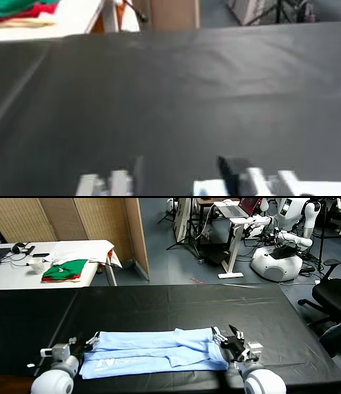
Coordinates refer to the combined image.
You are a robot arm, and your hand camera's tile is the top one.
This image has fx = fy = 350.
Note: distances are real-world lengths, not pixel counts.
If I drew a straight line from the point at column 209, row 118 to the point at column 127, row 115, how long would it be? approximately 8.1 cm
If I drew a straight line from the point at column 66, row 74 to the point at column 320, row 101, how long would it be? approximately 29.2 cm
If I drew a straight line from the point at column 118, row 58 to the point at column 326, row 10, how long would it be? approximately 281.3 cm
From this vantage point, how far off is the point at column 66, row 74? approximately 42.7 cm
From the viewpoint of this shot, is the point at column 320, row 101 under 16 cm away? no
